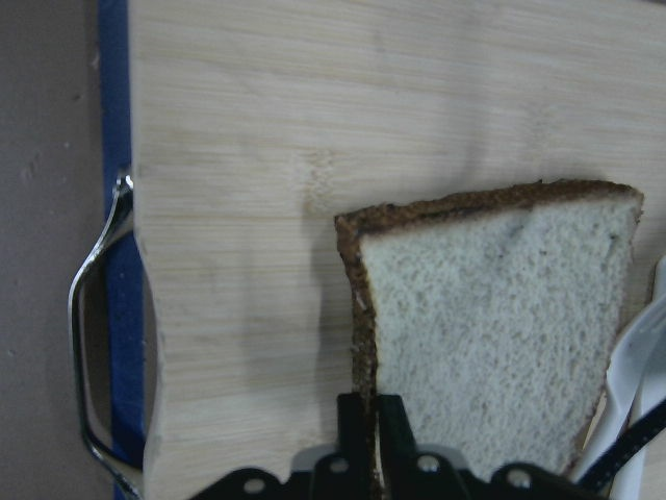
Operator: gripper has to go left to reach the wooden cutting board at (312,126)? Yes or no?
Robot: yes
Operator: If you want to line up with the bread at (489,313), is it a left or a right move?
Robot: The bread at (489,313)? right.
